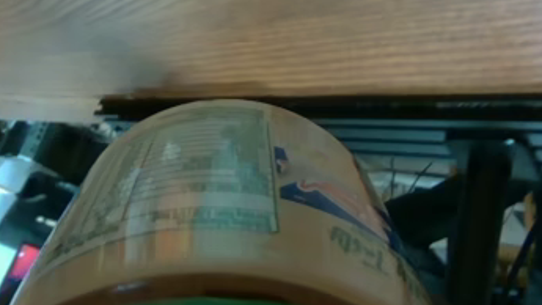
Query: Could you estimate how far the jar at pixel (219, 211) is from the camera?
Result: 7.2 centimetres
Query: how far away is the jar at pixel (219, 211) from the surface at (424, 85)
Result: 26.9 centimetres
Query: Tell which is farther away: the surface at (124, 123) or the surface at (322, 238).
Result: The surface at (124, 123)
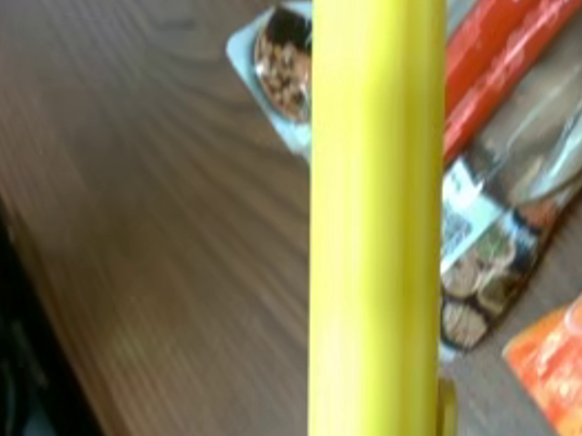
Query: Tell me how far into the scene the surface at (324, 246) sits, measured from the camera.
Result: 7.5 centimetres
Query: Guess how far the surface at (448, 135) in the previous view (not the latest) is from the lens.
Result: 33.8 centimetres
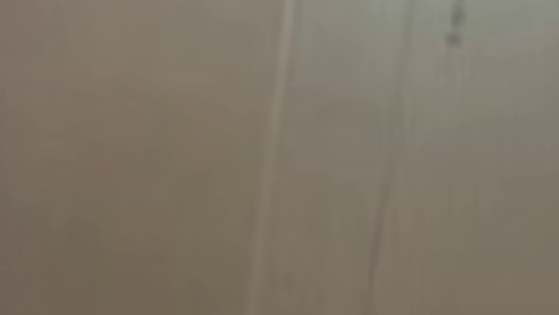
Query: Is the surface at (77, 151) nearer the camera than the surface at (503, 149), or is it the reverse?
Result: The surface at (503, 149)
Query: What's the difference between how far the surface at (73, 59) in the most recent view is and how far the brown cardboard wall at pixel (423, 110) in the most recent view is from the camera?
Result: 19.0 centimetres
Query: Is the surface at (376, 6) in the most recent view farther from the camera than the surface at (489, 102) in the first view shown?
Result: Yes
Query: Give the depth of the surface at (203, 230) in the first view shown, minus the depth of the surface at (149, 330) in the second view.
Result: -31.8 centimetres
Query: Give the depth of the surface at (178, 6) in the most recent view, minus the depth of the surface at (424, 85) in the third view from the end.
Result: 47.3 centimetres
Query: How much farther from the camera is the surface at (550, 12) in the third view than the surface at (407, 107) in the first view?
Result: 26.8 centimetres
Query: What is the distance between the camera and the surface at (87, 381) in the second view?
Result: 42.3 centimetres
